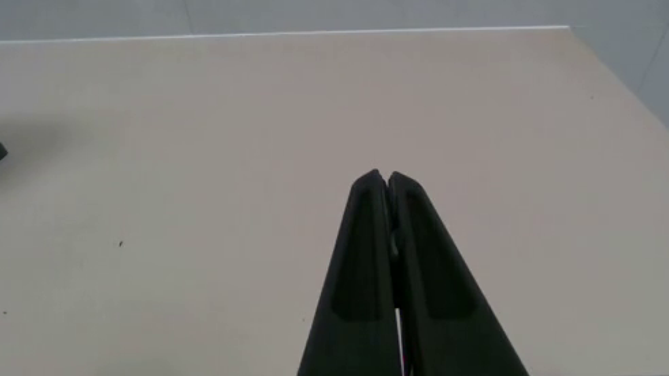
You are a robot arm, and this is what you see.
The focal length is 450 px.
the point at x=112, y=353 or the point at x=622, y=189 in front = point at x=112, y=353
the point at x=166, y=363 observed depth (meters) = 0.333
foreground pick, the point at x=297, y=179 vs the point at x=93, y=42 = point at x=297, y=179
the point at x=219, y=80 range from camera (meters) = 0.610
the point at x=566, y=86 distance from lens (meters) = 0.591
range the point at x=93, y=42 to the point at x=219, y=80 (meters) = 0.242
